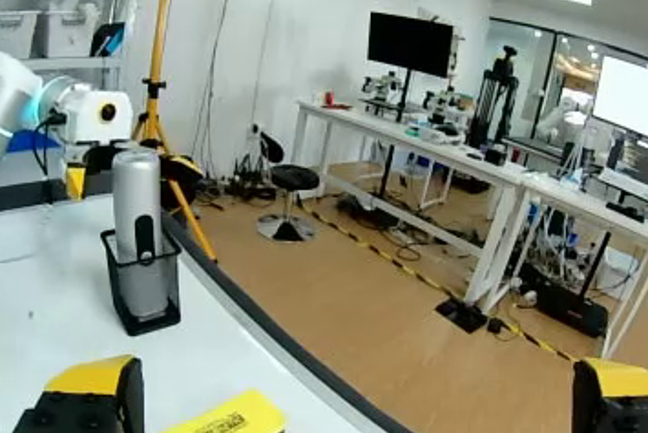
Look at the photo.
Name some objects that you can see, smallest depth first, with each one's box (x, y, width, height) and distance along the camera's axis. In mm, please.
- white storage bin: [42, 11, 55, 47]; 1287 mm
- black stool: [257, 164, 62, 79]; 2094 mm
- black monitor: [367, 11, 86, 66]; 2359 mm

